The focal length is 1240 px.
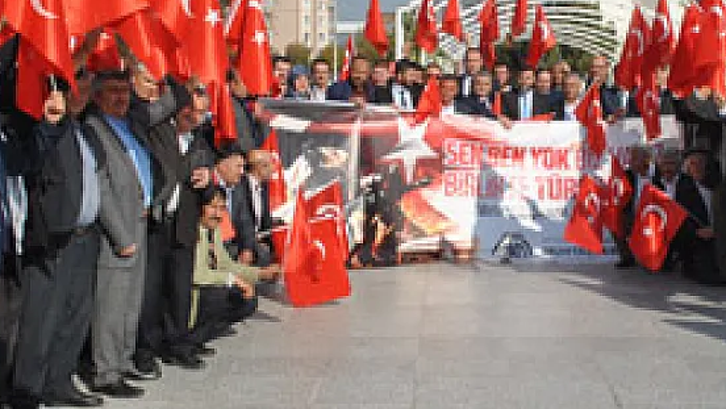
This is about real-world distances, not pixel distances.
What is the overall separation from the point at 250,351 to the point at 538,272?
4.54m

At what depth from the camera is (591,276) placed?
40.2 feet

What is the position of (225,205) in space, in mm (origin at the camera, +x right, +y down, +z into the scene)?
(-991, 9, 9211)

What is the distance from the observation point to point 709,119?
11058 millimetres

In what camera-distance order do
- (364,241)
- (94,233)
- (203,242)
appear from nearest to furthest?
1. (94,233)
2. (203,242)
3. (364,241)

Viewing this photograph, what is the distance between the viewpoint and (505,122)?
13.3 m

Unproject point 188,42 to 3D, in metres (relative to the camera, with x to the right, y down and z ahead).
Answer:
(-1.13, -1.06, 8.27)

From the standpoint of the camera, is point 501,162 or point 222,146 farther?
point 501,162

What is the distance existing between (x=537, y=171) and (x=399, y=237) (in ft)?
5.48

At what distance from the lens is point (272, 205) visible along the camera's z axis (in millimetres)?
11922

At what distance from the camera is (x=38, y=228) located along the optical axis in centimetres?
661

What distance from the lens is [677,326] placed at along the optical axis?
31.0ft

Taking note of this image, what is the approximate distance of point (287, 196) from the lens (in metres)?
12.1

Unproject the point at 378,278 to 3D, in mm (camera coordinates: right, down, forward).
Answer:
(153, 725, 12311)

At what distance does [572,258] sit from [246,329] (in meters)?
4.85

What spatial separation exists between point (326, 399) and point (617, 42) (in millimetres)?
24993

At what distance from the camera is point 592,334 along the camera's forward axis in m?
9.15

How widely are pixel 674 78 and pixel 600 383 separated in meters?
4.30

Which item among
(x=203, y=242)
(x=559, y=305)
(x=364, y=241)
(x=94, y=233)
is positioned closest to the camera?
(x=94, y=233)

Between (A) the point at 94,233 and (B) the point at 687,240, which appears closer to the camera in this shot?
(A) the point at 94,233

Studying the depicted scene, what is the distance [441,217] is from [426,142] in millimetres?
820

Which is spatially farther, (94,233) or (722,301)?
(722,301)

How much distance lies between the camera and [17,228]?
642 cm
